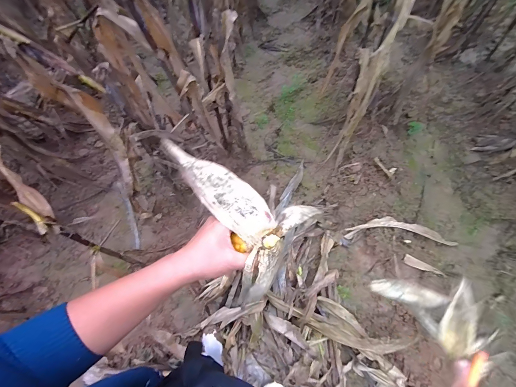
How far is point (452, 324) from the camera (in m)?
0.495
